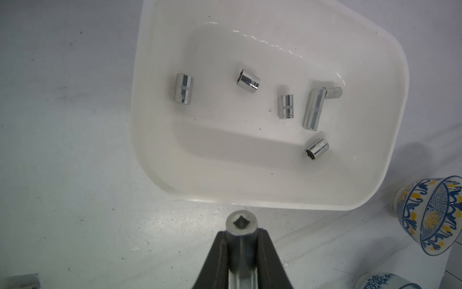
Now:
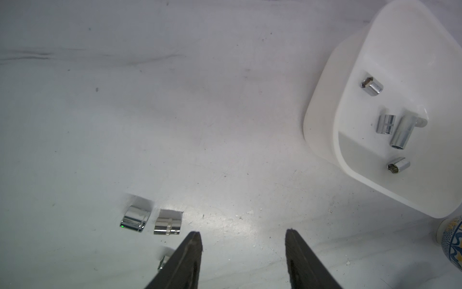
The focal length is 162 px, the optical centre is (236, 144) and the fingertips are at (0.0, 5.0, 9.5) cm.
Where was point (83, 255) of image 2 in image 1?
out of view
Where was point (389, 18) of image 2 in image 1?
out of view
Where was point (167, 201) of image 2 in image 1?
[11, 267]
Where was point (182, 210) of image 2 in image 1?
[35, 272]
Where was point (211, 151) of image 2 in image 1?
[49, 197]
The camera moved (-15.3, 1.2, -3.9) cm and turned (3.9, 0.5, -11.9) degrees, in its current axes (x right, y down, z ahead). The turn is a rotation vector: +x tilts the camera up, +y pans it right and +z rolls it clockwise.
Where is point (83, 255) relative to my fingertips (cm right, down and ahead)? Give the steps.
In image 1: out of view, so can't triangulate
Estimated depth ~ 16.5 cm
Right of the camera ~ -15.6 cm
Down from the camera ~ 10.6 cm
From the fingertips = (right, down, depth) - fingertips = (-15.6, 10.6, 16.5) - (0.0, 5.0, 9.5) = (-15.6, 5.6, 7.0) cm
Between the fingers? no
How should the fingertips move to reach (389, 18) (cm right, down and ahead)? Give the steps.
In image 1: out of view, so can't triangulate
Estimated depth ~ 15.9 cm
Right of the camera ~ 15.1 cm
Down from the camera ~ -11.6 cm
From the fingertips = (right, down, depth) - fingertips = (15.1, -11.6, 15.9) - (0.0, 5.0, 9.5) = (15.1, -16.6, 6.4) cm
Between the fingers? no
